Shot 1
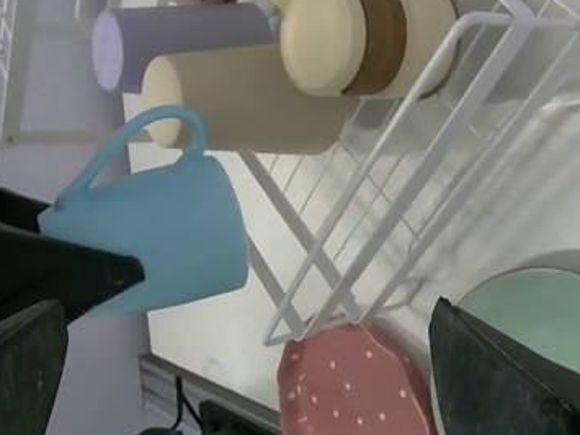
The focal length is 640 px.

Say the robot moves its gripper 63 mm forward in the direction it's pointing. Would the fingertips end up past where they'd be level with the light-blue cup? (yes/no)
No.
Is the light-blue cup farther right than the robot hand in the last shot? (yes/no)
No.
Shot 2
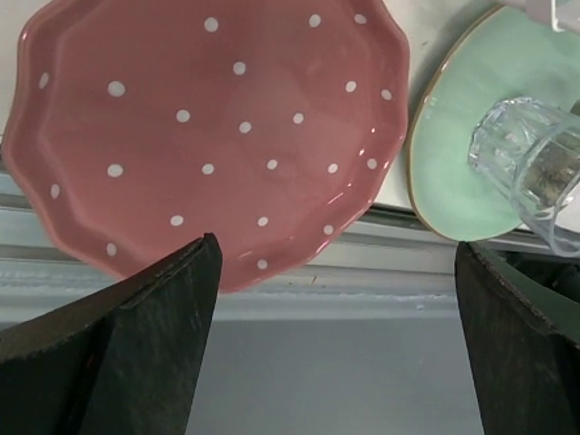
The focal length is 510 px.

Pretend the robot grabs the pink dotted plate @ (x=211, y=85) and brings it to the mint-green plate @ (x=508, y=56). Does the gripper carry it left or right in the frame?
Right.
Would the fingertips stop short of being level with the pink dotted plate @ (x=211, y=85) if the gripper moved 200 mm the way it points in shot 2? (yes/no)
No.
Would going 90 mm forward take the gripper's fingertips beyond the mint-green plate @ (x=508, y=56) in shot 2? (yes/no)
No.
